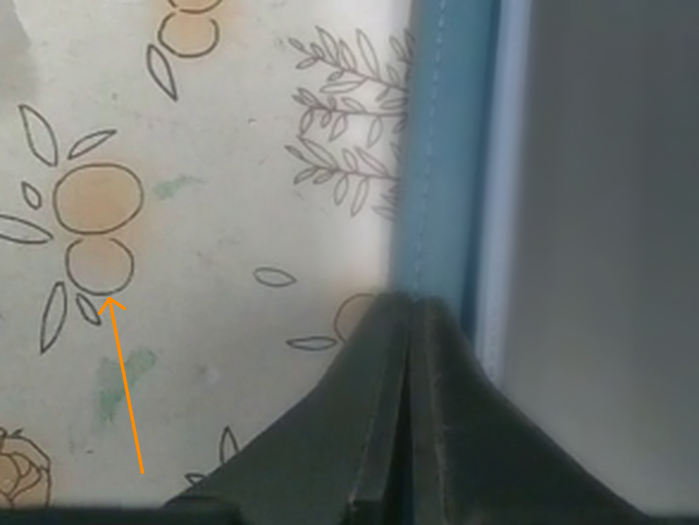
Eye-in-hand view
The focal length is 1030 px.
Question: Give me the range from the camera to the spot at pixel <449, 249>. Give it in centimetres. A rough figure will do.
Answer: About 15 cm.

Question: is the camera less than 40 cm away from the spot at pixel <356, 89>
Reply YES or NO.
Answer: YES.

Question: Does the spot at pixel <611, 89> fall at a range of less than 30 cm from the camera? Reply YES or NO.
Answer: YES.

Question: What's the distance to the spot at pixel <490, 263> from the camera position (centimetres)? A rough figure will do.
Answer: About 15 cm.

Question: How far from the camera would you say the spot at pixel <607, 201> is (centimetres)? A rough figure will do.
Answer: About 15 cm.

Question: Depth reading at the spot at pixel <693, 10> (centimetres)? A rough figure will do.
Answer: About 16 cm.

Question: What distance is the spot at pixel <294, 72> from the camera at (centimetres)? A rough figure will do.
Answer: About 16 cm.

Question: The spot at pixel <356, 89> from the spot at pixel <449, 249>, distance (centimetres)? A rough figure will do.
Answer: About 3 cm.

